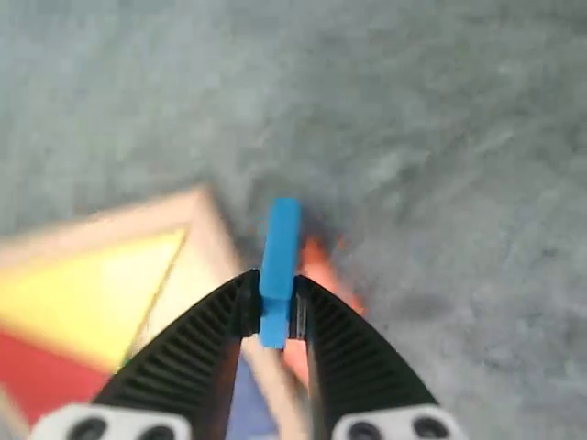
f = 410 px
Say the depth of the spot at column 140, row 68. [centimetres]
Roughly 12 cm from the viewpoint.
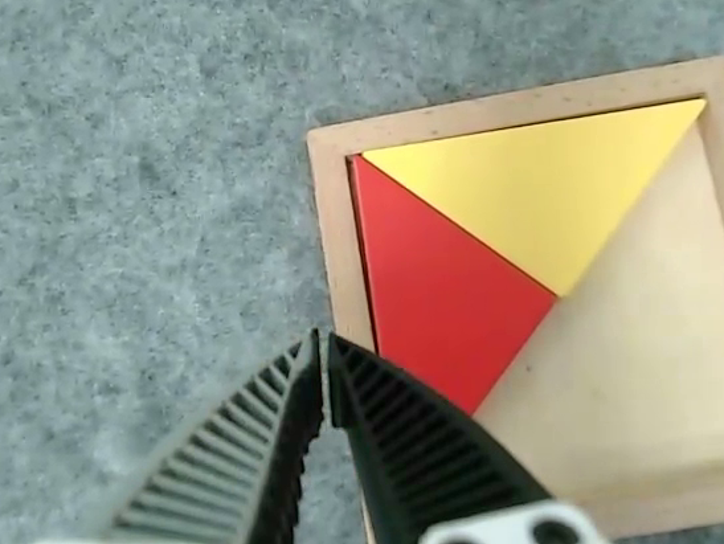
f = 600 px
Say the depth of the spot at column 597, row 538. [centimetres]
Roughly 7 cm from the viewpoint.
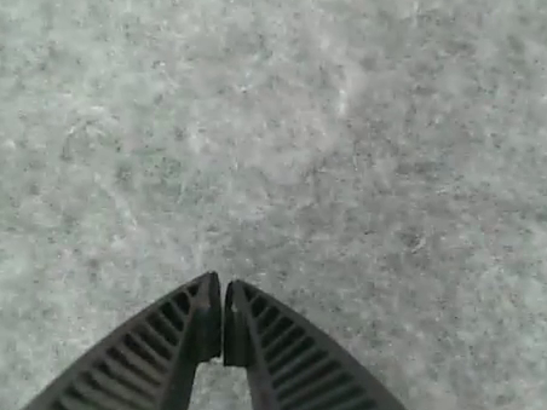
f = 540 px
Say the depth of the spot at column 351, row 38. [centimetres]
Roughly 16 cm from the viewpoint.
